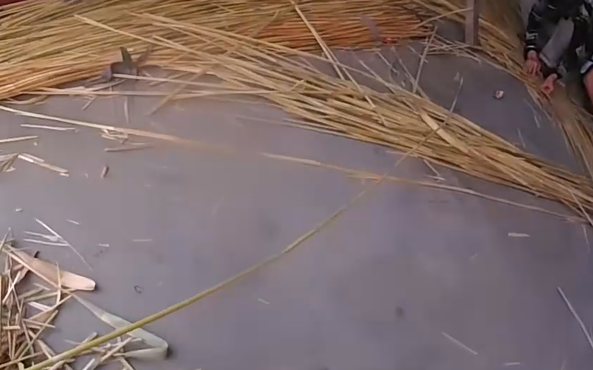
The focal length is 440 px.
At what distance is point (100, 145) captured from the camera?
94.0cm

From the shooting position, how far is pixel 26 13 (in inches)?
39.43

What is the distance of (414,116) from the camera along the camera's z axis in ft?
4.139

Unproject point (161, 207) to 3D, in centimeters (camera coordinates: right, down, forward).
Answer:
(-28.4, 5.0, 89.8)

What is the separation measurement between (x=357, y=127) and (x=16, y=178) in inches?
35.57

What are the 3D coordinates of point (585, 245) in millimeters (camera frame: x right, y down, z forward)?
(925, 203, 1154)

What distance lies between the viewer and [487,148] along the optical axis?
1.297 meters

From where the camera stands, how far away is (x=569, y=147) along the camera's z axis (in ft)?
4.840

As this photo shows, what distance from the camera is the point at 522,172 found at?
128.8cm

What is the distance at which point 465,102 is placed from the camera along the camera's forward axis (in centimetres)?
149.1

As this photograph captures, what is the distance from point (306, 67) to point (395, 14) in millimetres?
611

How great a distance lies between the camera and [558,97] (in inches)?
66.39

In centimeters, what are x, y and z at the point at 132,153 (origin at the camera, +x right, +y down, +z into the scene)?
(-37.4, -7.1, 95.2)

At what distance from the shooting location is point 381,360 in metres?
0.856
